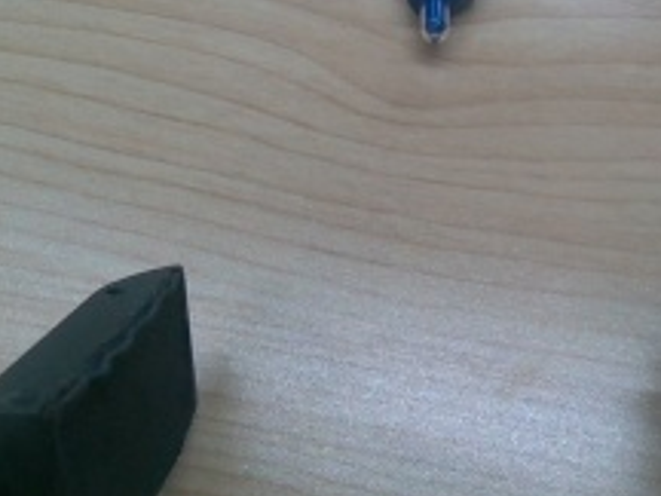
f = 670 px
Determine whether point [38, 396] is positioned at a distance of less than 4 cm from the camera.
No.
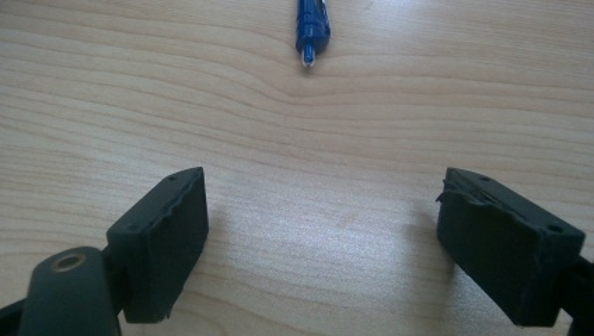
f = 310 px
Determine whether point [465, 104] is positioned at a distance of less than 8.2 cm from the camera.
No.
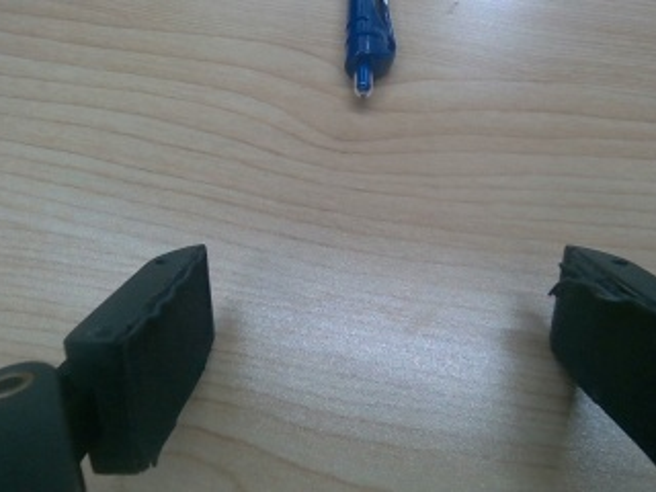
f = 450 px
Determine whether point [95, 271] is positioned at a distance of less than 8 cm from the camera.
No.
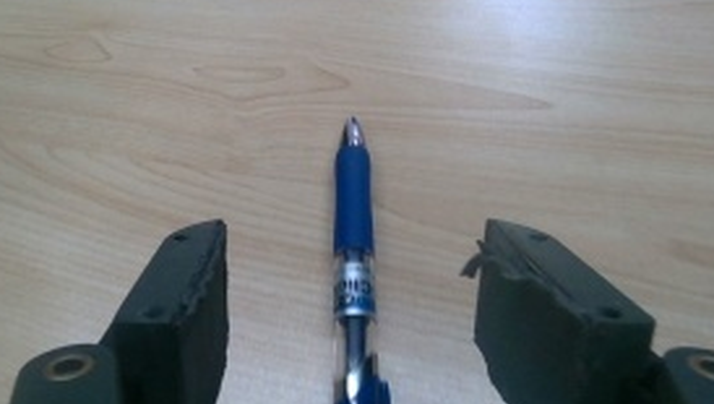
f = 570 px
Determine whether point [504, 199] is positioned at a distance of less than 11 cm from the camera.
No.
